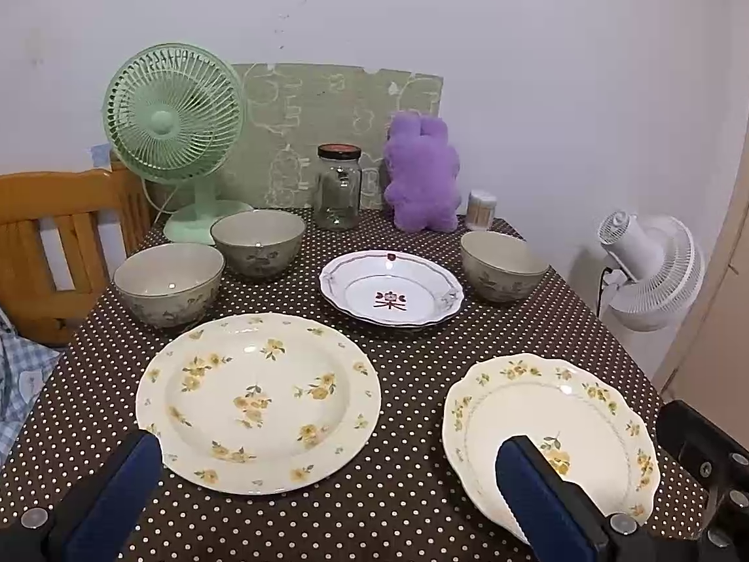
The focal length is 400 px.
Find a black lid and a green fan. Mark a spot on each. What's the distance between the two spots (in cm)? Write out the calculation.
Black lid: pixel (328, 150), depth: about 60.5 cm
Green fan: pixel (172, 112), depth: about 45.7 cm
Gap across the image: about 20.8 cm
Depth gap = 60.5 - 45.7 = 14.8 cm
Straight-line distance = sqrt(gap across the image^2 + depth gap^2) = sqrt(20.8^2 + 14.8^2) = 25.5 cm
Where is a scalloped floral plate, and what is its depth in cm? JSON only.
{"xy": [256, 405], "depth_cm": 34.7}
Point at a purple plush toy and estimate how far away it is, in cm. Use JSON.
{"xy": [423, 195], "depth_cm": 65.7}
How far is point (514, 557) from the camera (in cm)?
23.3
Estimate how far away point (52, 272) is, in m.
0.791
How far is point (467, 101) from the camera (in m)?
0.670
